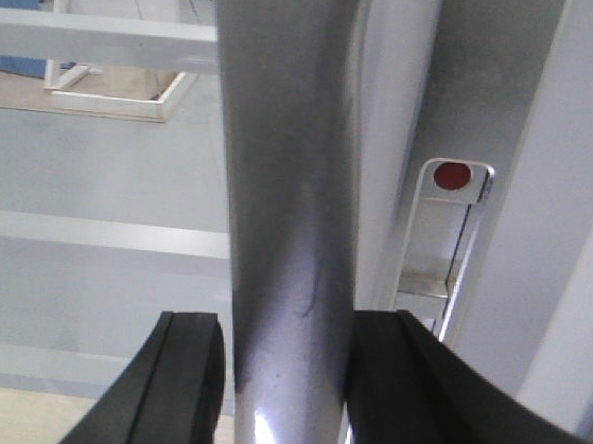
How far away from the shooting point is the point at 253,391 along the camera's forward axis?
103 millimetres

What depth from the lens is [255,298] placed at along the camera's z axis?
9.1 cm

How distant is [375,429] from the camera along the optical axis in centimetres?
8.0

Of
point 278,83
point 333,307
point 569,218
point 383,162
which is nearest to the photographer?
point 278,83

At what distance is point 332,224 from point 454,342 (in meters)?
0.165

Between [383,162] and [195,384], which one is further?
[383,162]

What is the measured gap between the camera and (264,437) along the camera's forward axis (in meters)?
0.109

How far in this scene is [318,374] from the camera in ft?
0.321

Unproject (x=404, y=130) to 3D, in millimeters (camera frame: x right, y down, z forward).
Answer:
(46, -39, 226)

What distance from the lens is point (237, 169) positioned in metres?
0.078

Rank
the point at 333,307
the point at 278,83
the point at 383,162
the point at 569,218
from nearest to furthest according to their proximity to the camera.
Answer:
1. the point at 278,83
2. the point at 333,307
3. the point at 569,218
4. the point at 383,162

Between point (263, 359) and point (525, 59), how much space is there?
6.15 inches

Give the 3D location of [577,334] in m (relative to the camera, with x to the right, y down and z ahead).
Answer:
(0.117, 0.047, 0.226)

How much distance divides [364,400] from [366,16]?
0.061m

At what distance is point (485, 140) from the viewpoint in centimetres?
20.6

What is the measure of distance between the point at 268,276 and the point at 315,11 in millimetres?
42

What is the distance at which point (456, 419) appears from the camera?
0.244 feet

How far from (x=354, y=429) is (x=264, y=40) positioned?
0.073 meters

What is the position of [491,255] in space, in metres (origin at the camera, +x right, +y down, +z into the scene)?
(0.076, 0.013, 0.209)

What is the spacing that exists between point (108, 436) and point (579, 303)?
20.3cm

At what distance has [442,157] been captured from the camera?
218mm

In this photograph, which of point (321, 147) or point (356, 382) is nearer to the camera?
point (321, 147)

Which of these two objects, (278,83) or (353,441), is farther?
(353,441)
